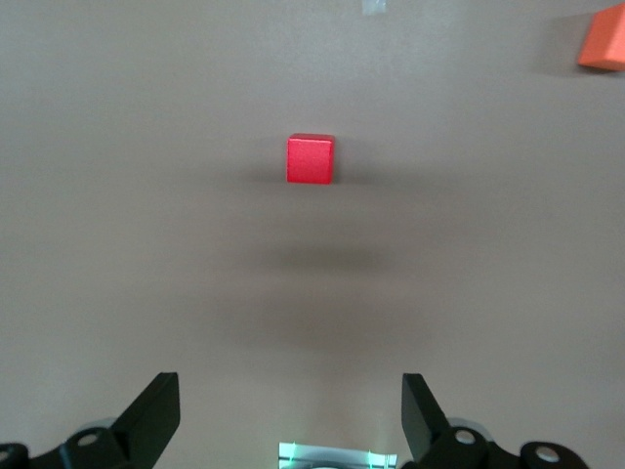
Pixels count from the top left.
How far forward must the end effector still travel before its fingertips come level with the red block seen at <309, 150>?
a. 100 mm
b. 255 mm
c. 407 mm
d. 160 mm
b. 255 mm
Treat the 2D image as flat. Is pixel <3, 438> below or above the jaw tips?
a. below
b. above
a. below
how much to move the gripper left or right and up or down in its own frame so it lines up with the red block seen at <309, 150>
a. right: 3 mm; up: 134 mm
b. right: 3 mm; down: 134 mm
a. right: 3 mm; up: 134 mm
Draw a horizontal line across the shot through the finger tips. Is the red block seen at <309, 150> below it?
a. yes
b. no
b. no
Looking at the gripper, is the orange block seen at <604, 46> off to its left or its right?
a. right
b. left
a. right
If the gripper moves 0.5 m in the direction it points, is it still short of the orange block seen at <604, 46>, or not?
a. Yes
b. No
b. No
